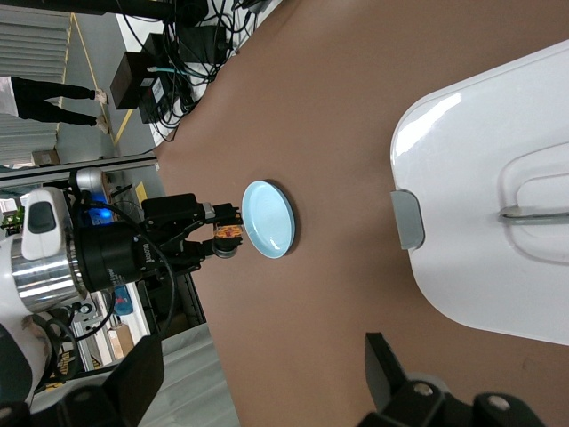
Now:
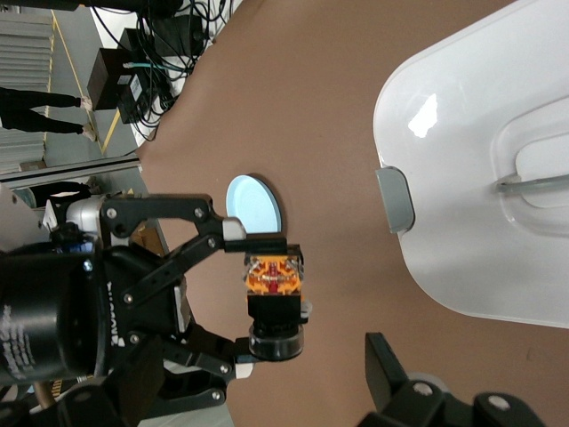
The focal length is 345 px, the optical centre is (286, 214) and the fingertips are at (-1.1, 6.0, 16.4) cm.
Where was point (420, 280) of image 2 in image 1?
[427, 292]
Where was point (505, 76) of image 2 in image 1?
[511, 120]
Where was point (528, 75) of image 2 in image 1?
[531, 121]
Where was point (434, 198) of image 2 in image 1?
[442, 220]
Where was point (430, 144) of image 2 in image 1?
[442, 173]
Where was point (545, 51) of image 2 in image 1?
[547, 102]
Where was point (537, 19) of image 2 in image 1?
[542, 74]
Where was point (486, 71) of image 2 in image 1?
[495, 114]
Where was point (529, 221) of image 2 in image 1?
[528, 249]
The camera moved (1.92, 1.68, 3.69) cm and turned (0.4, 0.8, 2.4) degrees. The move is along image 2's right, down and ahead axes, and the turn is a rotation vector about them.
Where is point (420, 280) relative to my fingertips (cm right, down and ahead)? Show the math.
Same point in image 1: (427, 292)
Lens distortion: small
Corrected for the turn = (427, 292) rotated by (-0.4, -0.8, -2.4) degrees = (425, 288)
Shift in y = 288 - 280 = 8 px, too small to triangulate
Depth by eye ≈ 34.2 cm
Right of the camera = (x - centre x) · depth / focal length = (420 - 286) · 34.2 / 345 = 13.3 cm
Down from the camera = (y - centre y) · depth / focal length = (280 - 214) · 34.2 / 345 = 6.5 cm
Offset = (right, down, depth) - fingertips = (13.3, 6.5, 34.2) - (-1.1, 6.0, 16.4) = (14.4, 0.5, 17.8) cm
Between the fingers? no
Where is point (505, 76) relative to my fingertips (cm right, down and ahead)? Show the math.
Same point in image 1: (511, 120)
Lens distortion: small
Corrected for the turn = (511, 120) rotated by (-0.4, -0.8, -2.4) degrees = (500, 114)
Shift in y = 114 - 76 = 38 px
Pixels from centre = 114 - 214 = -100 px
Depth = (focal length · move down - pixels from centre · move ahead) / shift = (345 · 1.68 - (-100) · 3.69) / 38 = (579.6 - (-369)) / 38 = 948.6 / 38 = 25.0 cm
Right of the camera ≈ 16.1 cm
Down from the camera ≈ -10.2 cm
Offset = (right, down, depth) - fingertips = (16.1, -10.2, 25.0) - (-1.1, 6.0, 16.4) = (17.2, -16.2, 8.6) cm
Between the fingers? no
